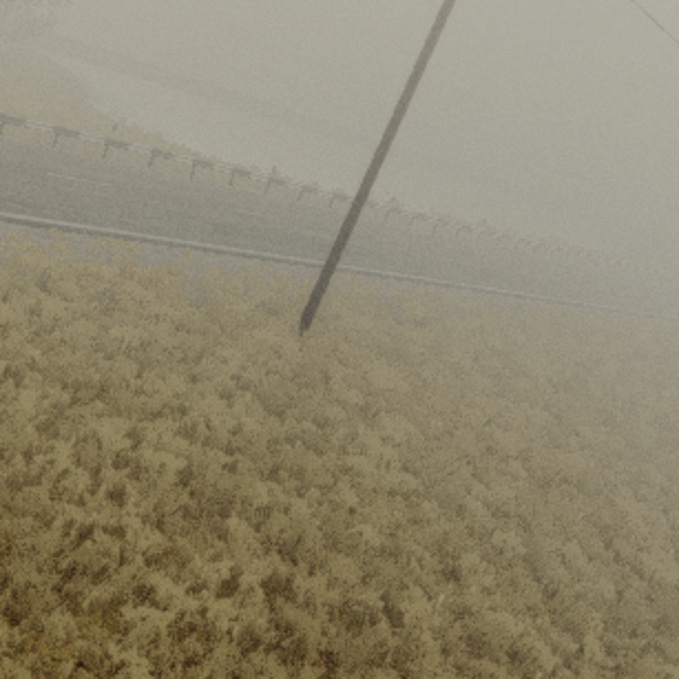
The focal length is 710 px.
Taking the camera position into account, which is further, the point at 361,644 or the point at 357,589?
the point at 357,589

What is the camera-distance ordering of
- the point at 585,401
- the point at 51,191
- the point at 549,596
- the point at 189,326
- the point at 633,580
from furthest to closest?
1. the point at 585,401
2. the point at 51,191
3. the point at 189,326
4. the point at 633,580
5. the point at 549,596

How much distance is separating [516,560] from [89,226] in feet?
40.3

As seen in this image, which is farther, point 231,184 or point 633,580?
point 231,184

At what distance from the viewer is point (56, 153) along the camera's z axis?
22.4 metres

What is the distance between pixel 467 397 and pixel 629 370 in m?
10.9

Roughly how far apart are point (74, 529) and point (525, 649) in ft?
20.4

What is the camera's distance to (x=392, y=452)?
1367 cm

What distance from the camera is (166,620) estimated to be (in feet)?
26.7

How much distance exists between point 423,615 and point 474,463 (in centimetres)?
588

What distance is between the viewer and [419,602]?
10.2 metres

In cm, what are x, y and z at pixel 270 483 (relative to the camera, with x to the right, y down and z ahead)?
(-112, 207, 1131)

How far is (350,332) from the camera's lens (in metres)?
19.4

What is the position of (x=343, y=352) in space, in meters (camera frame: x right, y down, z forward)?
(0.00, 0.18, 17.27)

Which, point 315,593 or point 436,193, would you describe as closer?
point 315,593

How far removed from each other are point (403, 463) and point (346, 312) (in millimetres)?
6410

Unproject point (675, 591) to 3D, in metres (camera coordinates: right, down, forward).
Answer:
(5.36, 3.92, 13.82)

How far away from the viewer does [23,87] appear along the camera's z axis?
30729mm

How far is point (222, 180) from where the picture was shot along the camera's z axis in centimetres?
2975

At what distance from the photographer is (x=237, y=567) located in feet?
32.1

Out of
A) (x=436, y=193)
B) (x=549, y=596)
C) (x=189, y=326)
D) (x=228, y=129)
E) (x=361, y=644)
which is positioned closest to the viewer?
(x=361, y=644)

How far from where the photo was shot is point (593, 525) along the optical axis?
15.5 m
